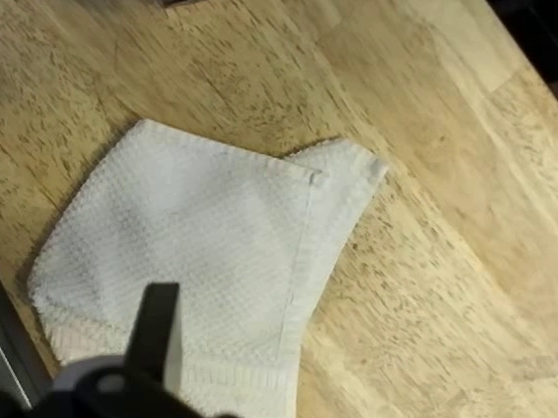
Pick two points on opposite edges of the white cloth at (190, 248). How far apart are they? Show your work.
Actual size ≈ 17.0 cm
Endpoints: (68, 206), (320, 294)
Size in the image = √((320 − 68)² + (294 − 206)²) = 267 px
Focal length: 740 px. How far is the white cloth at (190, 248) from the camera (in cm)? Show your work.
Depth = focal length × actual size / size in the image = 740 × 17.0 / 267 = 47.1 cm
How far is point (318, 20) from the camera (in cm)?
47.0
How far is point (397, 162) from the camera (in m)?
0.485
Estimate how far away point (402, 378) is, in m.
0.502
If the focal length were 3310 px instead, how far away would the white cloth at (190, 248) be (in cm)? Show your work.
Depth = focal length × actual size / size in the image = 3310 × 17.0 / 267 = 210.7 cm
